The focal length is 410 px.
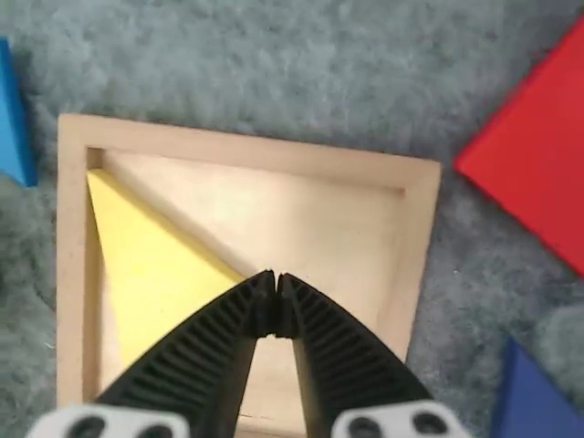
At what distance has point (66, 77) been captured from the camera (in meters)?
0.147

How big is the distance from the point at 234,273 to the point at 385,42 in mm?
95

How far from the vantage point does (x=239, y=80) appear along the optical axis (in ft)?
0.463

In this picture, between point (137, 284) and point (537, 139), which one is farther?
point (137, 284)

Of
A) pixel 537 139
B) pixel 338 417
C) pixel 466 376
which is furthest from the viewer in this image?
pixel 466 376

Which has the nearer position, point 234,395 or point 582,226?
point 234,395

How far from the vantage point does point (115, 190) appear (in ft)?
0.486

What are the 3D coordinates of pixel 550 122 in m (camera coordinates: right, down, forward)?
(0.083, -0.029, 0.130)

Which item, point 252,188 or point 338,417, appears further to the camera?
point 252,188

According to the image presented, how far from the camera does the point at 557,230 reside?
0.137 metres

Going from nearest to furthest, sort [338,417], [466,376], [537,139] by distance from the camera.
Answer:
[338,417], [537,139], [466,376]

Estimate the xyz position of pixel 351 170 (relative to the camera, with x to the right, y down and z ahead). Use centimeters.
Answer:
(2.1, -1.5, 13.5)

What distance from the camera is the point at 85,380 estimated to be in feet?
0.538

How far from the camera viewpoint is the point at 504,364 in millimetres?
150

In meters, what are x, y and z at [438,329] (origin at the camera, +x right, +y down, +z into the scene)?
(0.054, 0.041, 0.149)

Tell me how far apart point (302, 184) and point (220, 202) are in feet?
0.101

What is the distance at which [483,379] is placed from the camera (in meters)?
0.152

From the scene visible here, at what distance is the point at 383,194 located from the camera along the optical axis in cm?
14.2

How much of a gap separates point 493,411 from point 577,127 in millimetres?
105

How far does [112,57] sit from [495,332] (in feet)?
0.543

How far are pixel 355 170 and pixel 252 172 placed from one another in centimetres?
3.6

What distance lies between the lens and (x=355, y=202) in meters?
0.144
